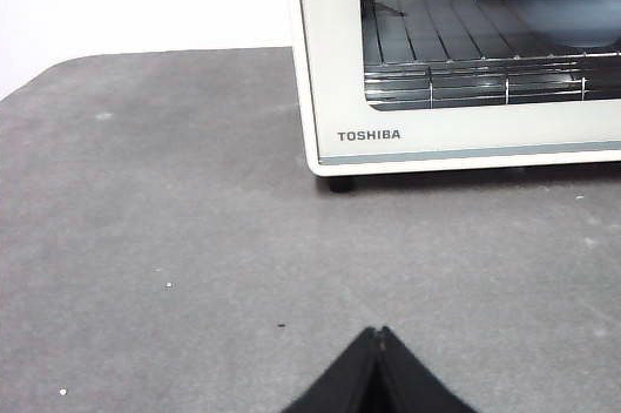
How far do the fingertips need to slide left or right to match up with the oven?

38mm to the right.

Approach-axis distance from fingertips to the oven, please.

Roughly 239mm.

